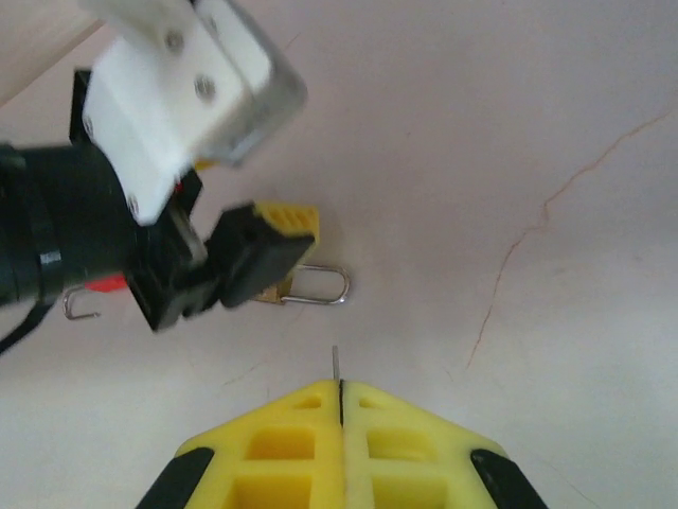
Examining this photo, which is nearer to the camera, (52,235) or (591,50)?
(52,235)

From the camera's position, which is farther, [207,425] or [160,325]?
[207,425]

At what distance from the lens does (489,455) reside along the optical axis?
6.2 cm

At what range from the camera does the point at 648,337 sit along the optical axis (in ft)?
0.544

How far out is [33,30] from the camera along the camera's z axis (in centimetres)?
59.7

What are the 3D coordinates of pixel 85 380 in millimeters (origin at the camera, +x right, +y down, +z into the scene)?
(-218, 109, 357)

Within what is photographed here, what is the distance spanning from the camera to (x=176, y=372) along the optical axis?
0.988 ft

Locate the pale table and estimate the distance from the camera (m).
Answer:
(530, 127), 0.215 m

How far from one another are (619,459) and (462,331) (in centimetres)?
7.8

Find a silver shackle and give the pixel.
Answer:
(275,293)

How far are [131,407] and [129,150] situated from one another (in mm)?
240

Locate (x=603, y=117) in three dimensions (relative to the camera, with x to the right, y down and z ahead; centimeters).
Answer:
(12.8, -6.6, 19.8)

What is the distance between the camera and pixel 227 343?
283 mm

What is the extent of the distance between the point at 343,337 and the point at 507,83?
0.169 metres

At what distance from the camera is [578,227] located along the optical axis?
190 mm

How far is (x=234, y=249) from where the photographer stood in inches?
6.95

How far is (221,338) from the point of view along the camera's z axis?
287mm

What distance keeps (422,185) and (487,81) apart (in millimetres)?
70

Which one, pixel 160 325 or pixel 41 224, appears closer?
pixel 41 224
